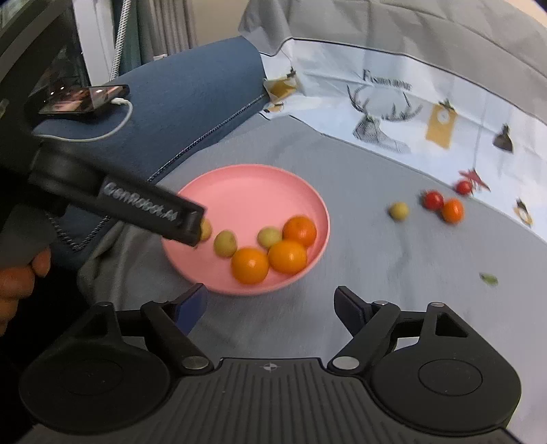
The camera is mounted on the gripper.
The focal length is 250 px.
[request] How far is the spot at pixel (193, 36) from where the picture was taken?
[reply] 30.3 inches
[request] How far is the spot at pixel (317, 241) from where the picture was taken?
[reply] 11.1 inches
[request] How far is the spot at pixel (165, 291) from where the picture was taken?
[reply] 10.0 inches
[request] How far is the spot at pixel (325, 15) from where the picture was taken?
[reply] 16.7 inches
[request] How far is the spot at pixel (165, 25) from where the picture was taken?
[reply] 24.7 inches
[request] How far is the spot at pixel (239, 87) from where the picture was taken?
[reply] 17.5 inches
